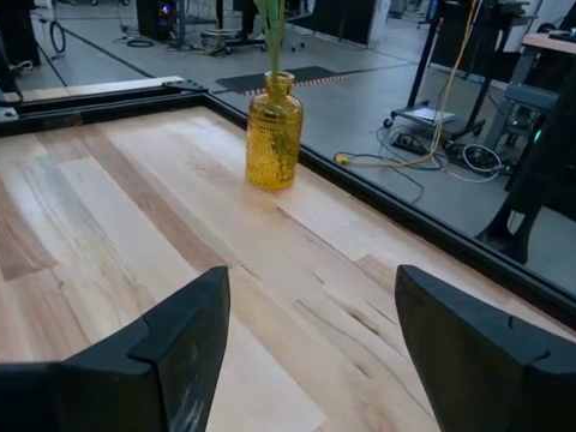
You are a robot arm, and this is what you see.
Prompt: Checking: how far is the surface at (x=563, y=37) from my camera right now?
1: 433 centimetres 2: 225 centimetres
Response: 2

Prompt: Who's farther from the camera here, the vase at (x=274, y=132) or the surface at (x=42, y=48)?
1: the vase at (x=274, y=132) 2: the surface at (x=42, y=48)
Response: 2

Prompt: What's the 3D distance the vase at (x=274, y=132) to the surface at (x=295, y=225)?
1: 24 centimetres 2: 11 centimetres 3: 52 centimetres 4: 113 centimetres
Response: 2

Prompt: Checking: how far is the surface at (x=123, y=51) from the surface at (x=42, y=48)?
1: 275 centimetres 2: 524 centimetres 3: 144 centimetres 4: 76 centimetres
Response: 4

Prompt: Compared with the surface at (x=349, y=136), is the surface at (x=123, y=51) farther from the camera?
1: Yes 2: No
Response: 1

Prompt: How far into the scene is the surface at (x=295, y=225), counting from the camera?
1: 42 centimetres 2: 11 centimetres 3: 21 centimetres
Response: 1

